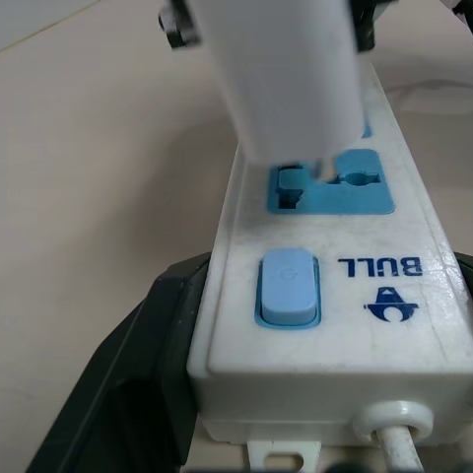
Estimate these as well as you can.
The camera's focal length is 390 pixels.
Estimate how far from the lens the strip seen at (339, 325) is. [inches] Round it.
3 inches
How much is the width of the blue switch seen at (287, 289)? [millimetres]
12 millimetres
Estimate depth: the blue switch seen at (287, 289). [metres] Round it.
0.08 metres
